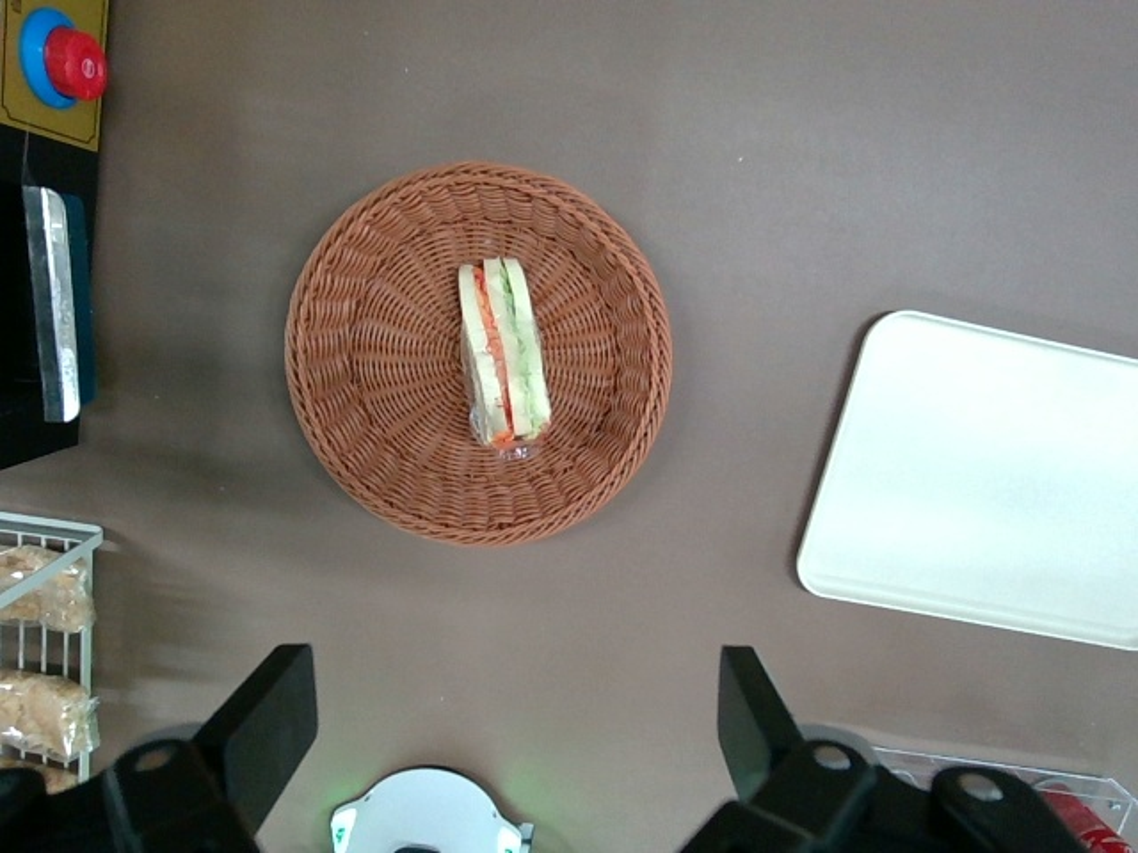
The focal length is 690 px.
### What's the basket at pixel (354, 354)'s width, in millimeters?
296 mm

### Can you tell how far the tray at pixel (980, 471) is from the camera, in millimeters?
617 mm

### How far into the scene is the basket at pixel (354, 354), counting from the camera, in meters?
0.571 m

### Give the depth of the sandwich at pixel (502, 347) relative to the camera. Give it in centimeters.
49.8 cm

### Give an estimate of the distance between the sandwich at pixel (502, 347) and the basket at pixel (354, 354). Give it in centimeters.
14.9 cm

